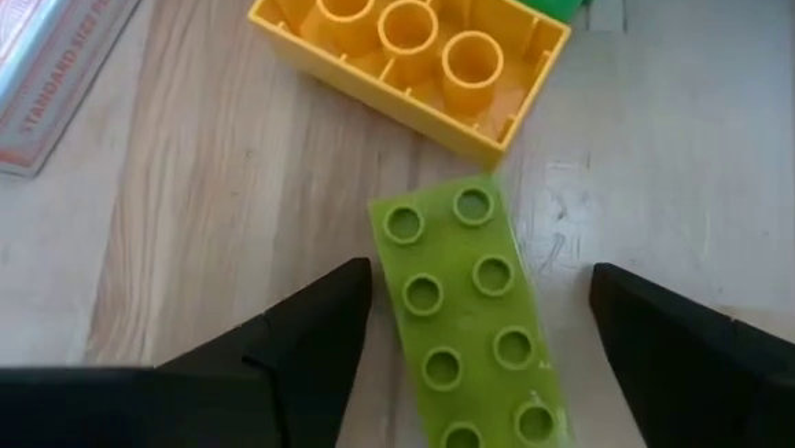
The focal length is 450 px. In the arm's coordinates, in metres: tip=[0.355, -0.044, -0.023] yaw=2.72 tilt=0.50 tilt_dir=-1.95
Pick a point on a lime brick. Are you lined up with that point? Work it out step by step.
Lime brick: pixel (460, 303)
Spot straight below the gripper: (483, 278)
Error right in the image ≈ -0.006 m
Error up in the image ≈ -0.004 m
Image right, in the arm's axes = (cos(yaw), sin(yaw)) = (cos(2.72), sin(2.72)) = (-0.912, 0.409)
Image up, in the arm's axes = (-sin(yaw), cos(yaw)) = (-0.409, -0.912)
Move = error right * image right + error up * image up = -0.006 * (-0.912, 0.409) + (-0.004) * (-0.409, -0.912) = (0.007, 0.001) m
Target = tip + move = (0.355, -0.044) + (0.007, 0.001) = (0.362, -0.043) m
Length of the move = sqrt(0.007^2 + 0.001^2) = 0.007 m
Lined up (within 0.02 m)? 0.007 < 0.02, so yes
